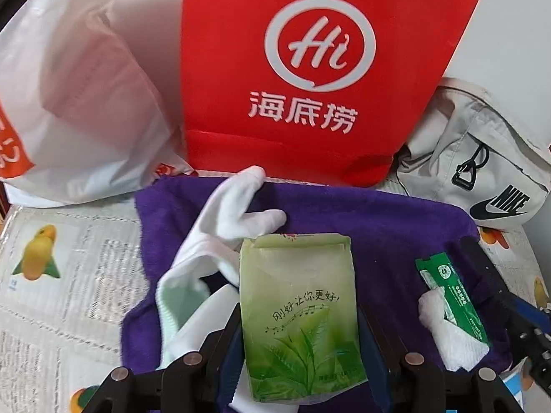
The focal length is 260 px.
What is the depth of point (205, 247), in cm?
13.8
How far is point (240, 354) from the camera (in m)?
0.09
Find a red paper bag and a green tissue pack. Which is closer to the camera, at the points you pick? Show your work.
Red paper bag: pixel (315, 61), depth ≈ 16.4 cm
Green tissue pack: pixel (296, 281), depth ≈ 10.3 cm
Compare the depths: 10.3 < 16.4
Closer: green tissue pack
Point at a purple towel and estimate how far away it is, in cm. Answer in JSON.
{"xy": [391, 230], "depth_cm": 27.1}
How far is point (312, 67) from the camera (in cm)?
16.8
